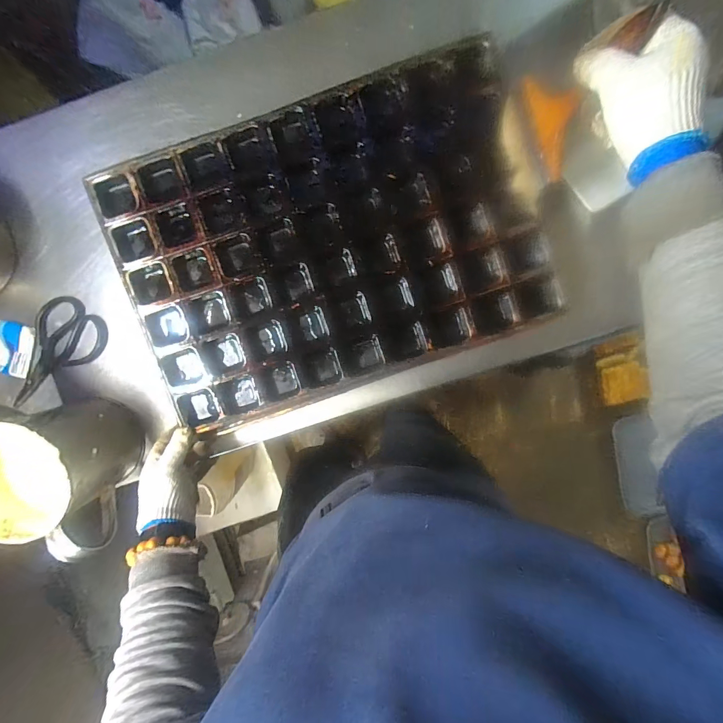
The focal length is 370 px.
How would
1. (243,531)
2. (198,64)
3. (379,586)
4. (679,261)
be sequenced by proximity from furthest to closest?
1. (243,531)
2. (198,64)
3. (679,261)
4. (379,586)

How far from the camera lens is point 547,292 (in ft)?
1.73

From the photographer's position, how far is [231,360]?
563 millimetres

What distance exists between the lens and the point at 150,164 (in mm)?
517

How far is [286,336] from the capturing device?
0.55 metres

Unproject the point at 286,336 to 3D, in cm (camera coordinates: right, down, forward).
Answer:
(-11.3, -3.8, 55.3)

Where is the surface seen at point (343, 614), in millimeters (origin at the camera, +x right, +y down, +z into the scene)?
(-13, 177, 258)

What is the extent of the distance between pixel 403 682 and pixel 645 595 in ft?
0.45

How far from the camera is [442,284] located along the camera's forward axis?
52.9 centimetres

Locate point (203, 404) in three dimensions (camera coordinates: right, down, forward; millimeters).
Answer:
(-243, 66, 570)

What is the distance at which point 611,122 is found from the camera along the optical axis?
34.5 centimetres

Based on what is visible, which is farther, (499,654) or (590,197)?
(590,197)

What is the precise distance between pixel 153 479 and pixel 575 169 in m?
0.74

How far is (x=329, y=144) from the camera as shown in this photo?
511 mm

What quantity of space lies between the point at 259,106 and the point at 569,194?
21.60 inches

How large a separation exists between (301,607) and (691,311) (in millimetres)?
393

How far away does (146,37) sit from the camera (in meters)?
1.54

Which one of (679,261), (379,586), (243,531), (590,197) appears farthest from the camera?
(243,531)

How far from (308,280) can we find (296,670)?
17.21 inches

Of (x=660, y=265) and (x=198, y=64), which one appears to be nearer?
(x=660, y=265)

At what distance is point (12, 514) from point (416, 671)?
1.823 feet

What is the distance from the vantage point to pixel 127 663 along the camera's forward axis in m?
0.37

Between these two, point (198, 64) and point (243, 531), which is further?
point (243, 531)
